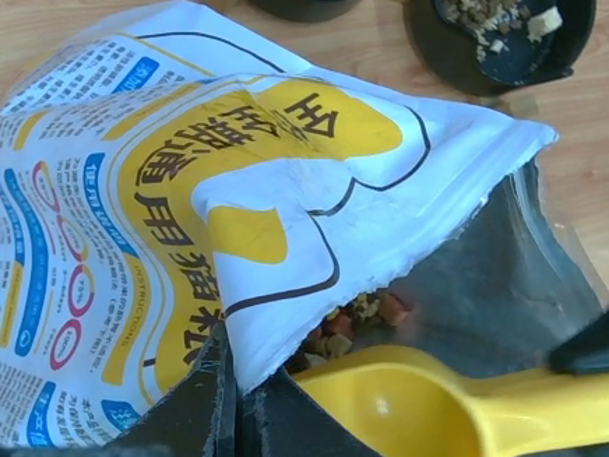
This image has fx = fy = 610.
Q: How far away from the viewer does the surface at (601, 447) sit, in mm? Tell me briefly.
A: It's 196mm away.
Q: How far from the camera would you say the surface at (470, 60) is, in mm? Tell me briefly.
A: About 427mm from the camera.
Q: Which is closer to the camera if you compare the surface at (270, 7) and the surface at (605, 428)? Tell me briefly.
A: The surface at (605, 428) is closer to the camera.
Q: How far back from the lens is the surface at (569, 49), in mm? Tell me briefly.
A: The depth is 451mm.
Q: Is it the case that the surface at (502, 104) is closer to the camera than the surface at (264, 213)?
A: No
